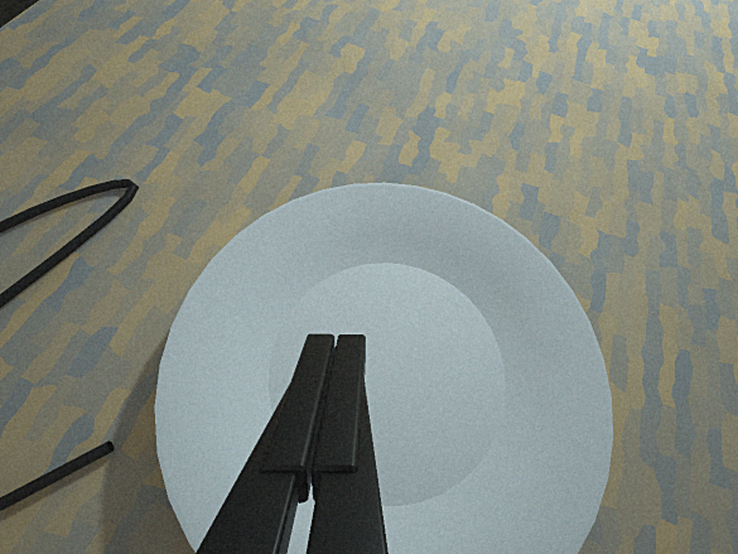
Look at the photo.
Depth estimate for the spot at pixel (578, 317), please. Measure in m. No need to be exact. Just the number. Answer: 0.23
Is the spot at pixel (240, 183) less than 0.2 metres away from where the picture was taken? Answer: no
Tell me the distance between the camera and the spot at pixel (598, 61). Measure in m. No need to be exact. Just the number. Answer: 0.39
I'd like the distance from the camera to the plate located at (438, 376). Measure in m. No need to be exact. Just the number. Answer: 0.23
